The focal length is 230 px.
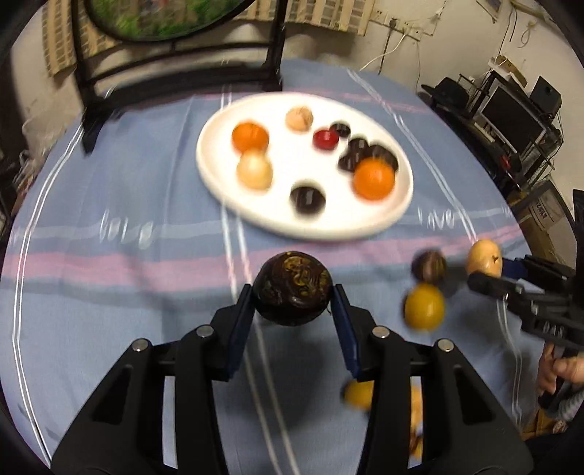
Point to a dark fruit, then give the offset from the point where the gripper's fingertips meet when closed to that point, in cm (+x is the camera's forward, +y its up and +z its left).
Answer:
[292, 292], offset (-2.4, 0.5, 0.0)

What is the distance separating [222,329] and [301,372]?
10.4cm

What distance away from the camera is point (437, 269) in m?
0.192

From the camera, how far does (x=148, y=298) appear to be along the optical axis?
0.152 metres

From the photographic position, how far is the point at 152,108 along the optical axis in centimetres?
29.4

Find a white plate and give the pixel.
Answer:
[226, 190]

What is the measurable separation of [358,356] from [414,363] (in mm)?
22

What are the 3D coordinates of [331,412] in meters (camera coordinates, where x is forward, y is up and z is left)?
(0.132, -0.141, -0.031)

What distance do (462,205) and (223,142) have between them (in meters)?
0.352

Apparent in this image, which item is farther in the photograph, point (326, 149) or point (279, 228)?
point (326, 149)

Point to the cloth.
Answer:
[91,311]

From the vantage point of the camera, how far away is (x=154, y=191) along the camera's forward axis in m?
0.209

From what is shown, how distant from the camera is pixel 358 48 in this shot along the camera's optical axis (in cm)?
77.3

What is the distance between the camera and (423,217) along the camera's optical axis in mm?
250

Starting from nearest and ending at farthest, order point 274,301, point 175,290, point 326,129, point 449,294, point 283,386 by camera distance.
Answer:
point 274,301 < point 283,386 < point 175,290 < point 449,294 < point 326,129

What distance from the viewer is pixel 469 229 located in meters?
0.249

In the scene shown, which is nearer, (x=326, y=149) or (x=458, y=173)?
(x=326, y=149)

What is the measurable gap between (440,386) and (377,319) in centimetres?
13.8

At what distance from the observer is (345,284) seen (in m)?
0.191

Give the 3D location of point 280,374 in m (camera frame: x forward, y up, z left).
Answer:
(0.146, -0.109, 0.009)
